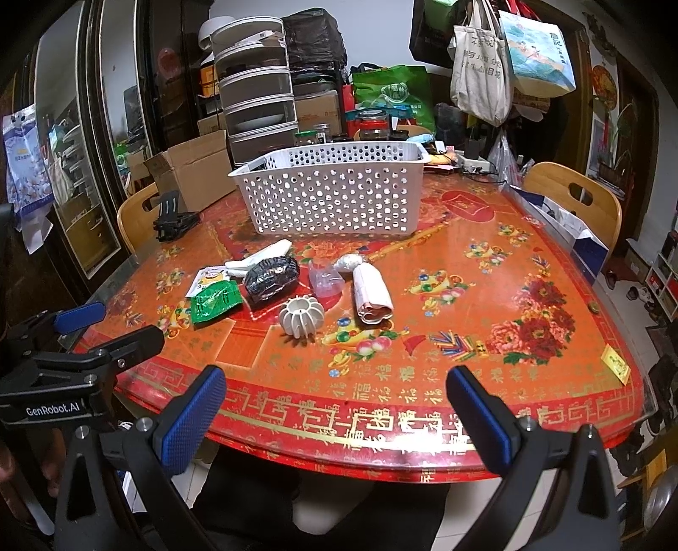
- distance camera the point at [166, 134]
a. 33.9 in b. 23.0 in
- a. 33.9 in
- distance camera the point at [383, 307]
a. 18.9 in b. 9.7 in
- b. 9.7 in
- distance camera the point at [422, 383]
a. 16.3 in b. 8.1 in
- b. 8.1 in
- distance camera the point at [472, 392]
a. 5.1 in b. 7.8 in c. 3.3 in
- c. 3.3 in
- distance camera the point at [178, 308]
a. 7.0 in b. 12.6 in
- b. 12.6 in
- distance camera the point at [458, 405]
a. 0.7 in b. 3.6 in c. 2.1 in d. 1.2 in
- b. 3.6 in
